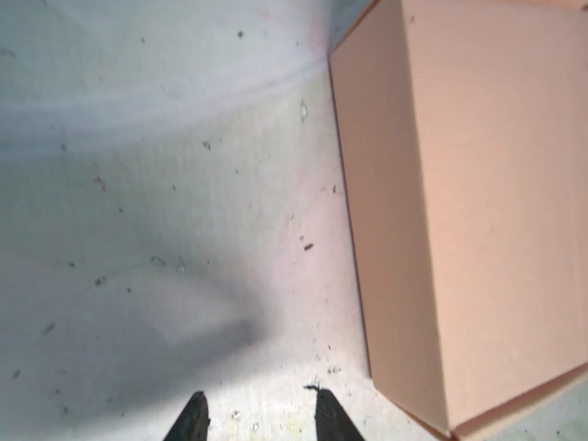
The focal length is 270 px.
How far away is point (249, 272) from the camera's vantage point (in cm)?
11.6

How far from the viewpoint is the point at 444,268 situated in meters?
0.10

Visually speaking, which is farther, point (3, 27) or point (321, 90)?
point (321, 90)

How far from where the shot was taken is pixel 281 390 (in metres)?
0.12

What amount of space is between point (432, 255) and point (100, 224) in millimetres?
119

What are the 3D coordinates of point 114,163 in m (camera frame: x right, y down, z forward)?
(-0.068, -0.020, 0.097)

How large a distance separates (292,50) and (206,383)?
14.2 centimetres

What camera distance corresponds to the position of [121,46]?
101 millimetres

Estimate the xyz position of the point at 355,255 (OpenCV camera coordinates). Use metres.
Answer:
(0.029, 0.017, 0.138)

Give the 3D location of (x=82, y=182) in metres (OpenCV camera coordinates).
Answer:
(-0.078, -0.013, 0.092)

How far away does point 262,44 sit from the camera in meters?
0.12

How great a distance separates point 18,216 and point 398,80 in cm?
13.9

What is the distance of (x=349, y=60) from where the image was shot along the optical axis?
0.12 meters

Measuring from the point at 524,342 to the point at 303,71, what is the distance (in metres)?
0.14

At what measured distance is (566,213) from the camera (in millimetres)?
129

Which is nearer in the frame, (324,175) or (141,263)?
(141,263)

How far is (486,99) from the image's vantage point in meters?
0.11

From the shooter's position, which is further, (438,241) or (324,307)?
(324,307)

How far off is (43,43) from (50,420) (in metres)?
0.13

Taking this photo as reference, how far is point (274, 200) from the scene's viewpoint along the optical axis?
12.2cm

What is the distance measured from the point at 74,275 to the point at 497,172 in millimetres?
160
